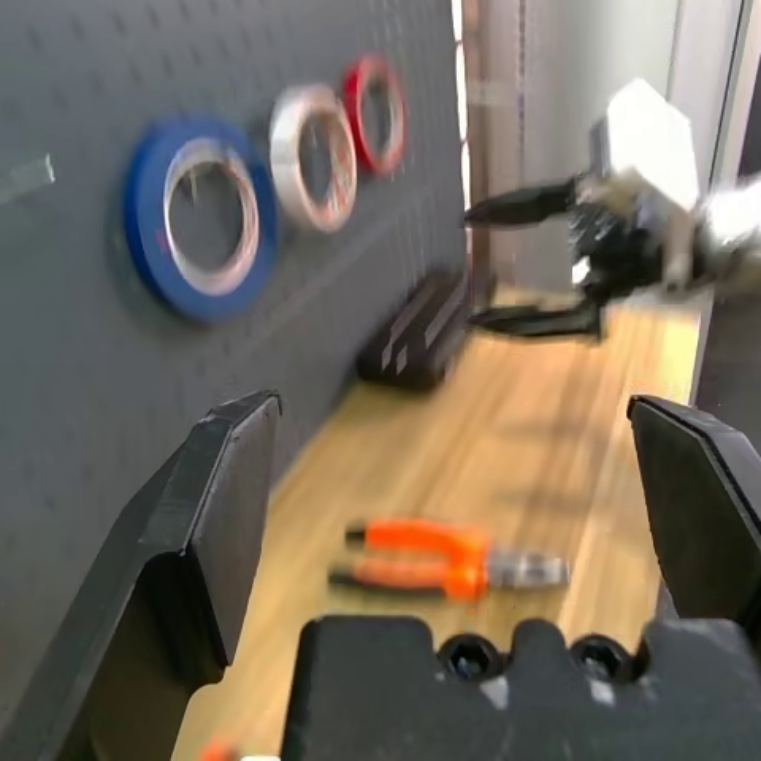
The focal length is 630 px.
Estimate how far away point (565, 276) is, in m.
1.034
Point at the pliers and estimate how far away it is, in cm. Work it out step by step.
Position in the image: (468, 566)
Edges: (446, 596), (454, 527)
Apparent size = √((454 - 446)² + (596 - 527)²) = 69 px
Physical size ≈ 4.6 cm
Distance from the camera = focal length · physical size / apparent size = 630 · 4.6 / 69 = 42.0 cm
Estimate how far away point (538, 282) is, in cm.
111.9
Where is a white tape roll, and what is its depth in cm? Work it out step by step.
Position in the image: (303, 107)
Edges: (306, 86), (319, 229)
Apparent size = √((319 - 306)² + (229 - 86)²) = 144 px
Physical size ≈ 9.4 cm
Distance from the camera = focal length · physical size / apparent size = 630 · 9.4 / 144 = 41.1 cm
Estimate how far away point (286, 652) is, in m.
0.381
